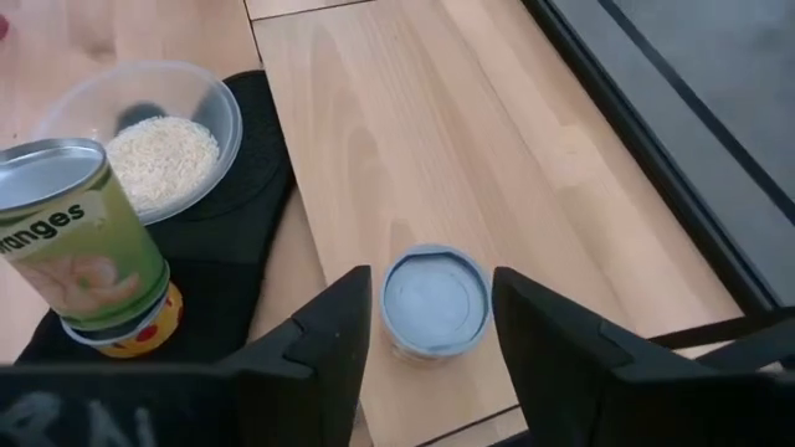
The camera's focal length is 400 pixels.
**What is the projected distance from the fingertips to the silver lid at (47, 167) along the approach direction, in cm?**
That'd be 11.5 cm.

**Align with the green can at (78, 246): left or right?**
For the green can at (78, 246), it's left.

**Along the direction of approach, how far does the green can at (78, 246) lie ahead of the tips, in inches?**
3.9 in in the pointing direction.

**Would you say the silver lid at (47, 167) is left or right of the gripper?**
The silver lid at (47, 167)? left.

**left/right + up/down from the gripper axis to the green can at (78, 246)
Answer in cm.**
Shift 18.1 cm left and 3.1 cm down.

